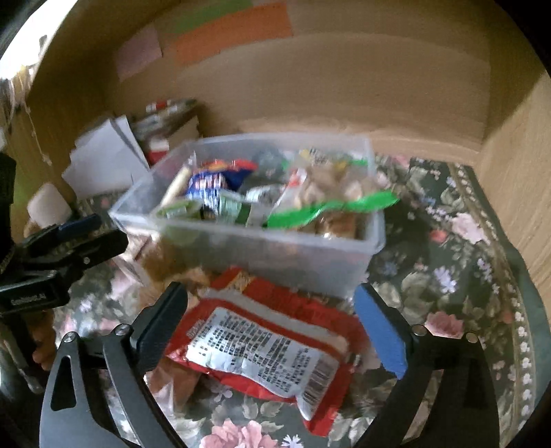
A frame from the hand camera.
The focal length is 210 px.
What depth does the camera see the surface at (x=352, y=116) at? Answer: 27.7 centimetres
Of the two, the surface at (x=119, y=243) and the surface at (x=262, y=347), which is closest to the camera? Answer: The surface at (x=262, y=347)
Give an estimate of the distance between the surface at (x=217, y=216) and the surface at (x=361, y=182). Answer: 12.6 centimetres
